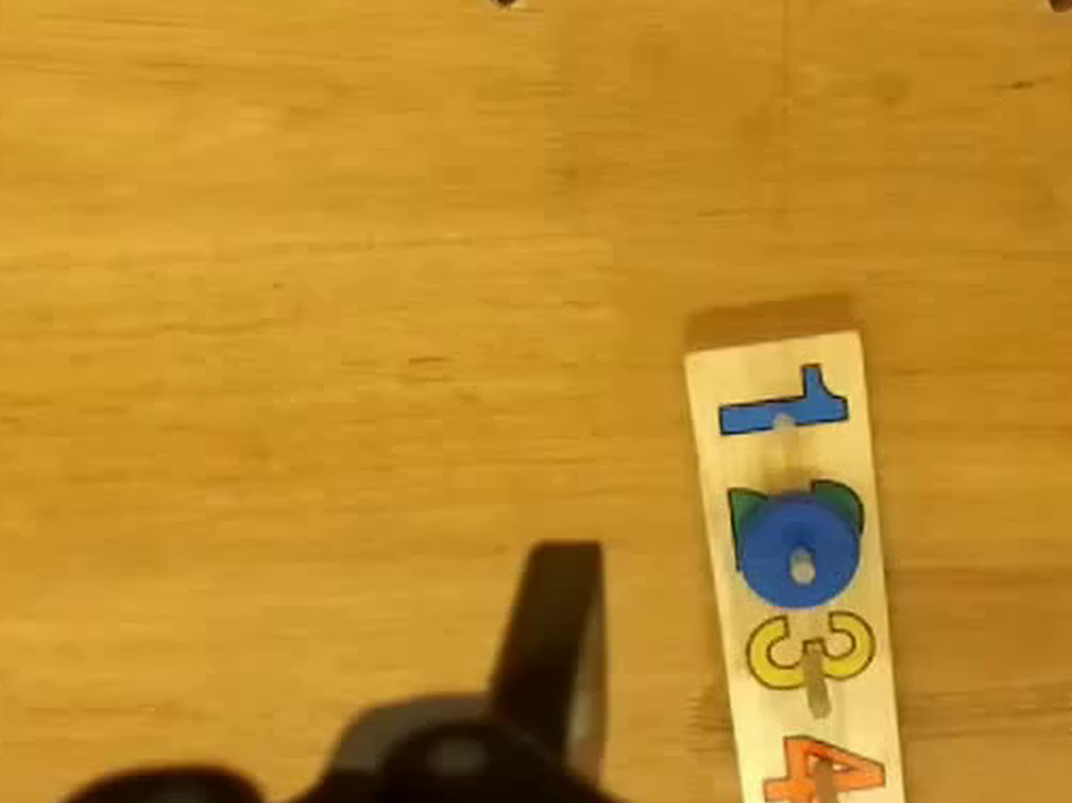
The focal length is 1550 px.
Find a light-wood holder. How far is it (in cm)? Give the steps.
Location: (763, 715)
Endpoints: (723, 648), (891, 628)
Span in pixels = √((891 − 723)² + (648 − 628)²) = 169 px
Physical span ≈ 5.5 cm
Depth = focal length × physical span / span in pixels = 1550 × 5.5 / 169 = 50.4 cm
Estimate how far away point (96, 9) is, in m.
0.43
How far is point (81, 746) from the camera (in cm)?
50.8
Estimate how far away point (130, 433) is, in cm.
47.5
